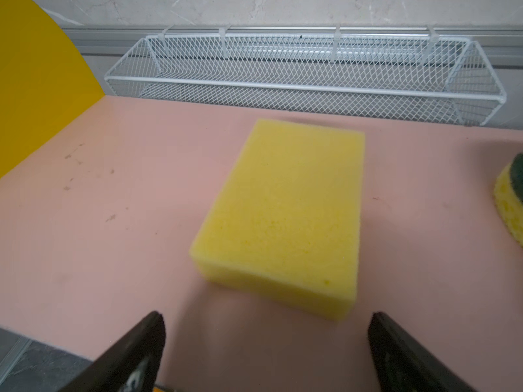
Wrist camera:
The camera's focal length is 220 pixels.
Prompt: what move, relative to the hand itself, reaches the plain yellow foam sponge seen at (284, 218)
Answer in cm. Leave out the unit. Use signs: + is right and up and forward.
Response: (0.5, 3.5, 2.2)

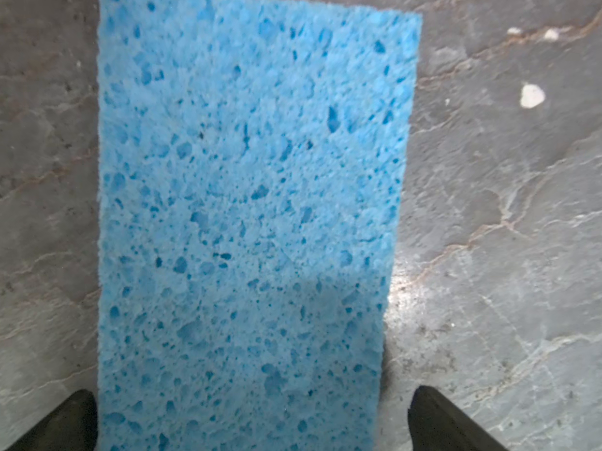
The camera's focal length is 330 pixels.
Prompt: what move, relative to the hand itself, reaches the loose blue sponge seen at (242, 228)
Answer in cm. Leave out the unit. Count right and up and forward as positive.
Response: (-0.3, 5.2, 1.0)

